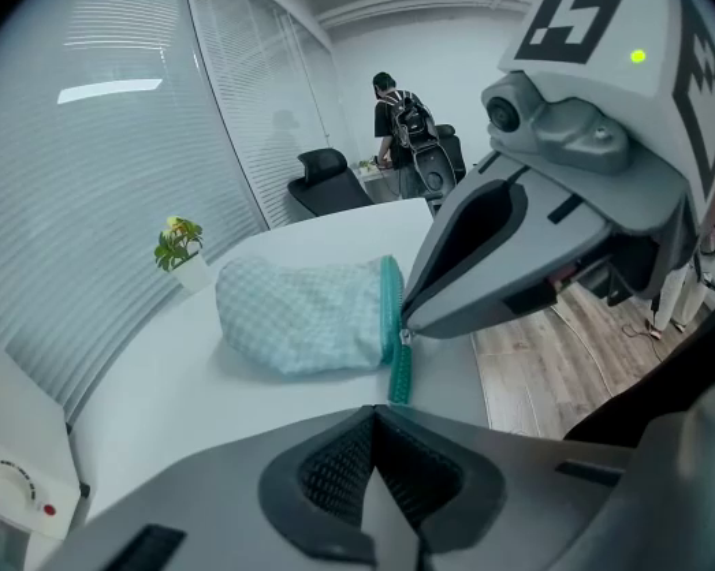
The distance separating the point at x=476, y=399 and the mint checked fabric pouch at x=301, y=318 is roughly 6.0 inches.
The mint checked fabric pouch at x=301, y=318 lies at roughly 7.2 inches from the camera.
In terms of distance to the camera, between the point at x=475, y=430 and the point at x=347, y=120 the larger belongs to the point at x=347, y=120.
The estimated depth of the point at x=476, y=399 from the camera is 3.9 inches.
